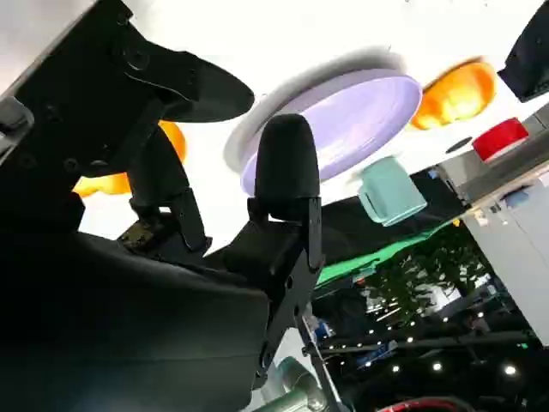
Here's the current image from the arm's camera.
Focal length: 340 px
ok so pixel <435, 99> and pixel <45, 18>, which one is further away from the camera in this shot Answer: pixel <435, 99>
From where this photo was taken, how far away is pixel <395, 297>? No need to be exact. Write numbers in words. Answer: four thousand two millimetres
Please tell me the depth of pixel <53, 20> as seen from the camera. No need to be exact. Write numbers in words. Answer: one hundred forty-one millimetres
